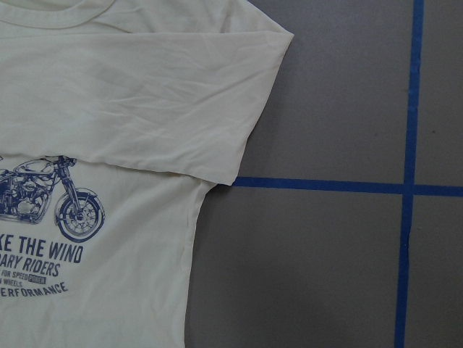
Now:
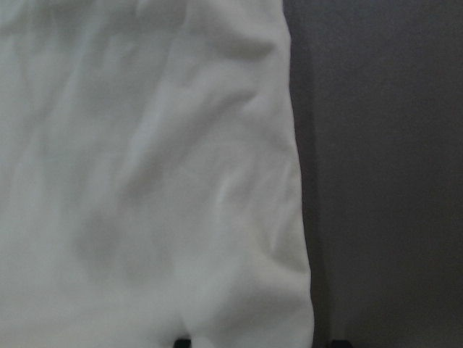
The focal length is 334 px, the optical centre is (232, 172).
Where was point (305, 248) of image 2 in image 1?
out of view
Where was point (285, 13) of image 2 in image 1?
[185, 337]
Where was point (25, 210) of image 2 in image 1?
out of view
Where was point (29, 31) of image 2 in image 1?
[71, 327]
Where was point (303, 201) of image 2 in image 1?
out of view
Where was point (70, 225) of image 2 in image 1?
out of view
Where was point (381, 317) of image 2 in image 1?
out of view
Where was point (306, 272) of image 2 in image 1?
out of view
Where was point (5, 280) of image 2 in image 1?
out of view
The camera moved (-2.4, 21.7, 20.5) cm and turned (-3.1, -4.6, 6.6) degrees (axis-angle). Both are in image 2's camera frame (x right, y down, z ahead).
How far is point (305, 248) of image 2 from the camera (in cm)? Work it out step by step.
Match in image 1: out of view, so can't triangulate
Estimated depth ≈ 14.5 cm
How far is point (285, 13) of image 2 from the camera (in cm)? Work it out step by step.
Match in image 1: (185, 337)
Lens distortion: small
With the camera's turn undone = (185, 337) rotated by (3.1, 4.6, -6.6) degrees = (230, 317)
Parallax in y = 317 - 13 = 304 px
Pixels from centre = 317 - 172 = 145 px
Depth = (focal length * move down - pixels from centre * move ahead) / parallax = (334 * 21.7 - 145 * 20.5) / 304 = (7247.8 - 2972.5) / 304 = 4275.3 / 304 = 14.1 cm
